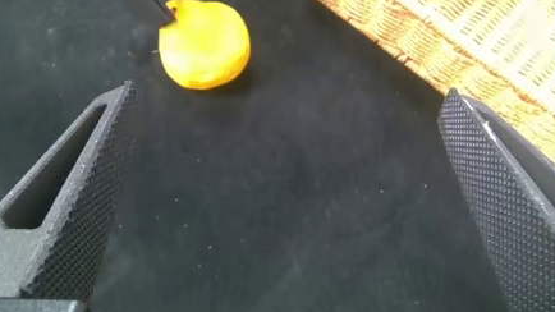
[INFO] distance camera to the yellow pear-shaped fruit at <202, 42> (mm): 321
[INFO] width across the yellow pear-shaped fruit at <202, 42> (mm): 72
